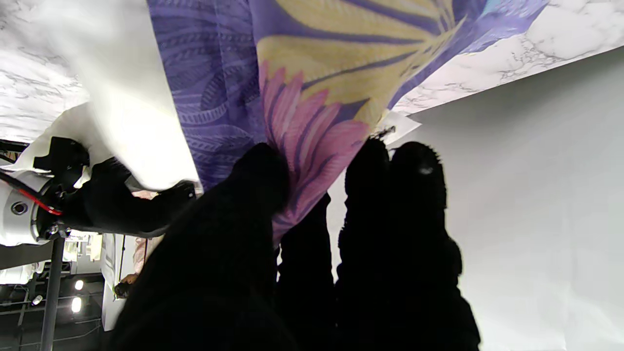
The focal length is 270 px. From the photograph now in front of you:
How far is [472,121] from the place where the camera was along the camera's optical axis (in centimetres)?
46.8

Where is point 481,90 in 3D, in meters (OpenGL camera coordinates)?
(0.279, 0.153, -0.422)

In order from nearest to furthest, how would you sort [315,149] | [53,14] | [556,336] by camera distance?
[315,149]
[53,14]
[556,336]

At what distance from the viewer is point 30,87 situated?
429mm

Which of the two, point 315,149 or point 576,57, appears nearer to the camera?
point 315,149

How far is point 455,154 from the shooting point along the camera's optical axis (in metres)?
0.479

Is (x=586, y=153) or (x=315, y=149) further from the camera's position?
(x=586, y=153)

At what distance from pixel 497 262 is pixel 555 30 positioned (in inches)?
12.51

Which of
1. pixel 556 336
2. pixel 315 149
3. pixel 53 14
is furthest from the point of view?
pixel 556 336

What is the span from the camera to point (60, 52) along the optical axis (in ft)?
1.117

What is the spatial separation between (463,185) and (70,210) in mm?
554

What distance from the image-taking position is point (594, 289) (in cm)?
35.8

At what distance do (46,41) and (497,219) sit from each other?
2.195 ft

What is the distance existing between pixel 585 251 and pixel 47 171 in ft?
2.212

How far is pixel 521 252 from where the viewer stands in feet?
1.299

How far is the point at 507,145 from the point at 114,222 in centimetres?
55.5

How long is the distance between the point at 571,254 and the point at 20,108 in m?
0.969

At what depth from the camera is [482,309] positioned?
0.431 metres

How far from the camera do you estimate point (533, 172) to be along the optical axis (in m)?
0.392

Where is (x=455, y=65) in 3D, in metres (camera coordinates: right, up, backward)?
(0.203, 0.166, -0.361)

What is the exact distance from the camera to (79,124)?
30.8 cm

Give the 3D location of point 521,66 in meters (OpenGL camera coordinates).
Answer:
(0.293, 0.164, -0.358)
